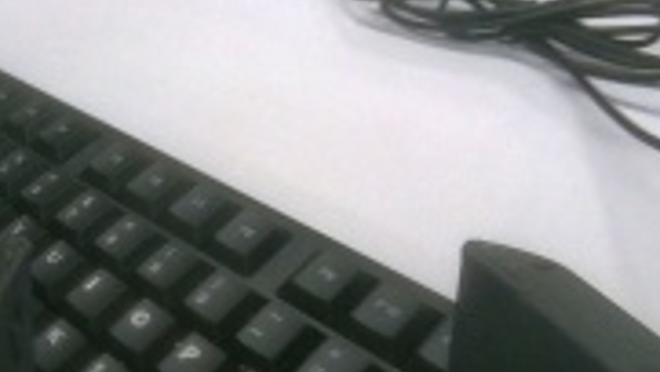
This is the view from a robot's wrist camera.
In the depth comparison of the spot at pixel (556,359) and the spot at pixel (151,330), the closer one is the spot at pixel (556,359).
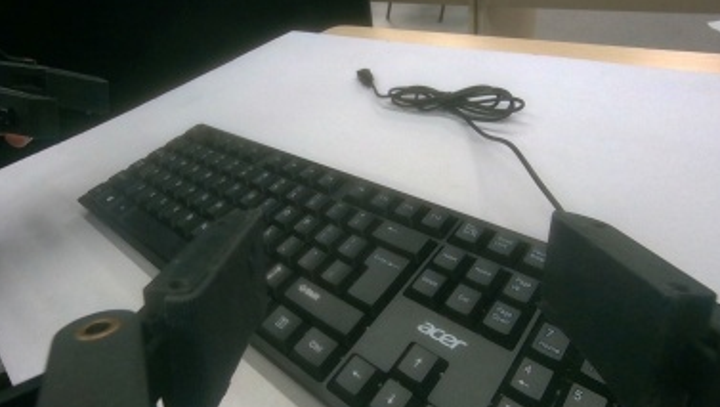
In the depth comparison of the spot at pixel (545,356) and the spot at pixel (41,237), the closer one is the spot at pixel (545,356).
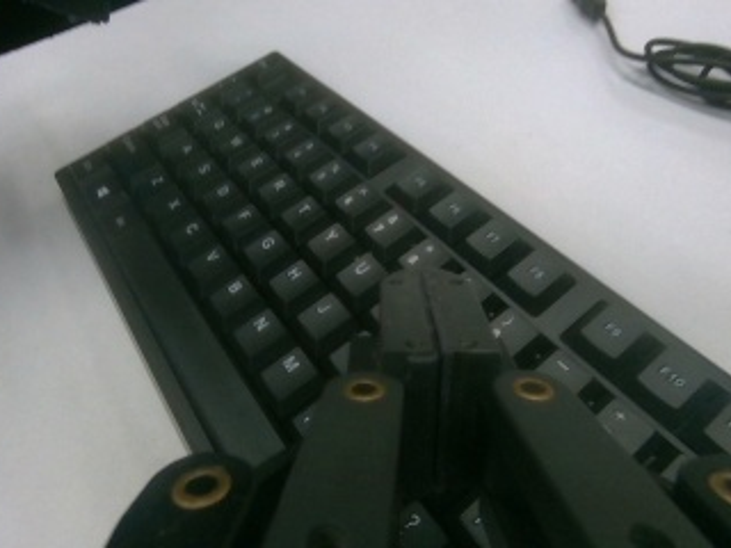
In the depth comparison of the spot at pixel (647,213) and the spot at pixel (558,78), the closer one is the spot at pixel (647,213).
